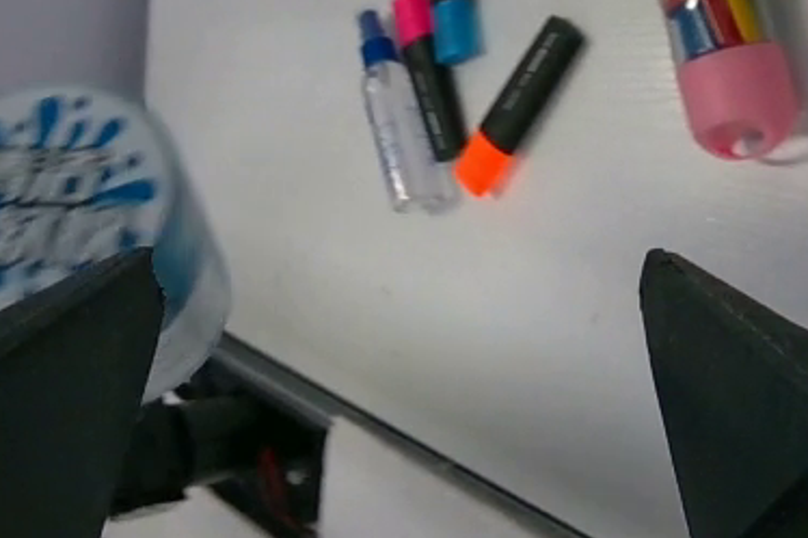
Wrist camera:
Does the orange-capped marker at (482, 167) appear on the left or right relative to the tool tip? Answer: That's right.
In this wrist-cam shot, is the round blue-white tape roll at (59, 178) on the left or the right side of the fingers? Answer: Pretty sure it's left.
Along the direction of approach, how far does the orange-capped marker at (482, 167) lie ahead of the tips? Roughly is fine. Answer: 21 cm along the approach axis.
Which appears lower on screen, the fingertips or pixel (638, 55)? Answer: In the frame, the fingertips appear lower than pixel (638, 55).
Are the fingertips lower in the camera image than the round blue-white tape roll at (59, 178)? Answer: Yes.
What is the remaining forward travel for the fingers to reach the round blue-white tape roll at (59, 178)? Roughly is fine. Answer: 4 cm more.
